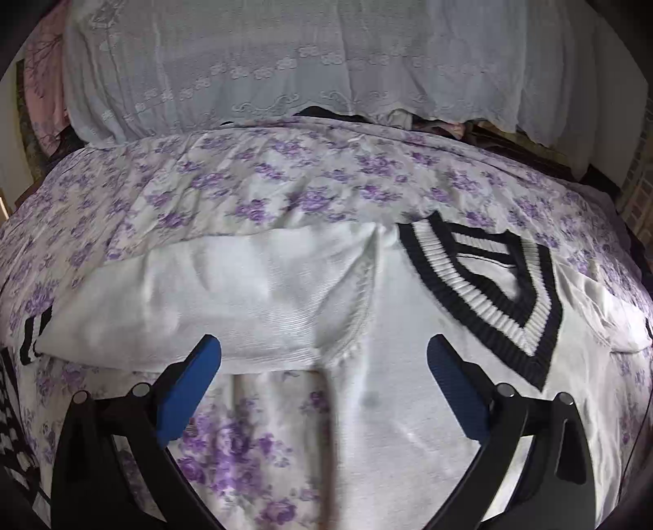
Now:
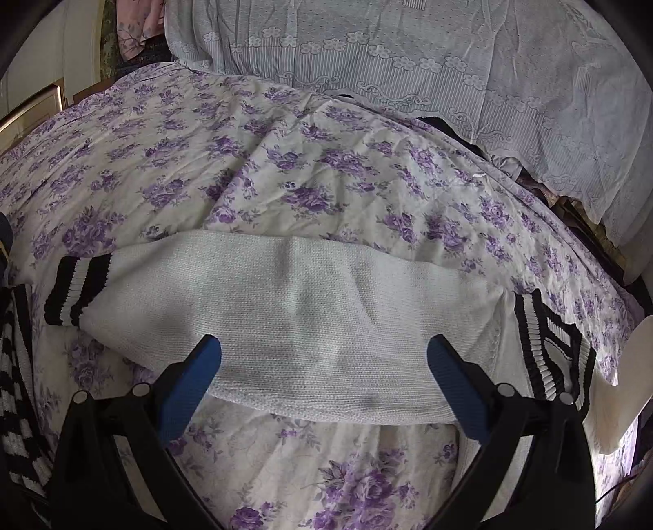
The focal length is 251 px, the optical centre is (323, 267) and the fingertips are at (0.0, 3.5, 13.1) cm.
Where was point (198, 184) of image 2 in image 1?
[101, 241]
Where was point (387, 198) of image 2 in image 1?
[238, 194]
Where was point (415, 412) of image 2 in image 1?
[251, 358]
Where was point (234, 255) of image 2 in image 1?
[115, 276]
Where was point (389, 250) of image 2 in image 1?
[233, 233]
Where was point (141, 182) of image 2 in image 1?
[67, 253]
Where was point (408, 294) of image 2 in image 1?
[250, 261]
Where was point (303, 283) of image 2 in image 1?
[154, 278]
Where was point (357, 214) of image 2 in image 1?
[206, 216]
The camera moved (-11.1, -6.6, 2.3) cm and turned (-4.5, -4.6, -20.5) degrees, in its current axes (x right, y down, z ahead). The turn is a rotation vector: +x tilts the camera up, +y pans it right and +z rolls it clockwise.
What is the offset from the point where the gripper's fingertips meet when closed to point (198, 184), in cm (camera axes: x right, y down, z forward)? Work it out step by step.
In image 1: (101, 241)
Lens distortion: too large to triangulate
Estimated depth ≈ 21.8 cm
Right of the camera ≈ -12.4 cm
Down from the camera ≈ -8.2 cm
From the fingertips = (right, down, depth) − fingertips = (-12.4, -8.2, 21.8) − (0.0, 3.5, 13.1) = (-12.4, -11.7, 8.7) cm
Is that point where the fingertips would close? no
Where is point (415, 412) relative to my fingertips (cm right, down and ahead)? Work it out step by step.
In image 1: (251, 358)
Lens distortion: too large to triangulate
Estimated depth ≈ 14.1 cm
Right of the camera ≈ 6.2 cm
Down from the camera ≈ 9.8 cm
From the fingertips = (right, down, depth) − fingertips = (6.2, 9.8, 14.1) − (0.0, 3.5, 13.1) = (6.2, 6.3, 1.0) cm
Is that point where the fingertips would close? no
